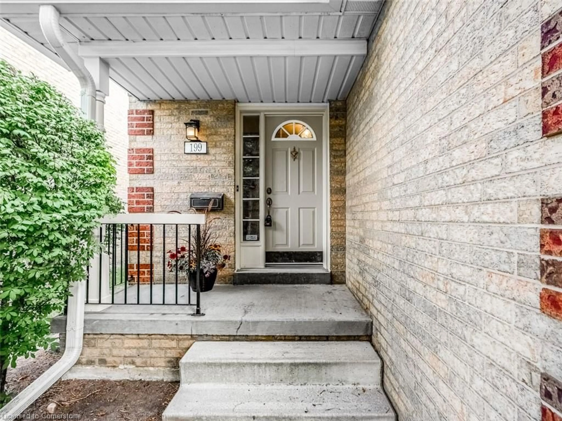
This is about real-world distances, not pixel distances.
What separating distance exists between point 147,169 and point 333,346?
2830mm

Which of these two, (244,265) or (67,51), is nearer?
(67,51)

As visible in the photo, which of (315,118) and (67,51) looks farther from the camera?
(315,118)

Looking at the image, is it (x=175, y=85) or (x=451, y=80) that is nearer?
(x=451, y=80)

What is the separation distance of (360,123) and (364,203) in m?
0.78

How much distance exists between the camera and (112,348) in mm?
2268

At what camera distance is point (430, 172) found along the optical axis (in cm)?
131

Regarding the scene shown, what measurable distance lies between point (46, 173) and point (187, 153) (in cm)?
179

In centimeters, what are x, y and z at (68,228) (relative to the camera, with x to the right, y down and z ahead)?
(-141, 12, 190)

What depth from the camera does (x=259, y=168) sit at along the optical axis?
12.1 feet

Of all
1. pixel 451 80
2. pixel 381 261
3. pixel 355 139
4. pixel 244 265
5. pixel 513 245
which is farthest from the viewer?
pixel 244 265

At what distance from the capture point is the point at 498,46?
895mm

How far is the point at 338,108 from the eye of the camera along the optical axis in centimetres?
349

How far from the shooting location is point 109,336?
2.26 metres

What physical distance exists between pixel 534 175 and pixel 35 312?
2.58 meters

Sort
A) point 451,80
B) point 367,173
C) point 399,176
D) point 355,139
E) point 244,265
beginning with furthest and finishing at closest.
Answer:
1. point 244,265
2. point 355,139
3. point 367,173
4. point 399,176
5. point 451,80

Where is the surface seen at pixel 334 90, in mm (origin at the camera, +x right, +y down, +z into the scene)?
(592, -1341, 3209)

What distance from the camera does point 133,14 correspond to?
6.79ft

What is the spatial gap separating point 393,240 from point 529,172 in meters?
1.05

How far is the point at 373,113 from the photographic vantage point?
2262 millimetres

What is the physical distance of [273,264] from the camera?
3.74m

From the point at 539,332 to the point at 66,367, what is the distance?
2.76 meters

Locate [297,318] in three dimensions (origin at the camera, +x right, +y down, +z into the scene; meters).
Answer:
(0.13, 0.84, 2.25)
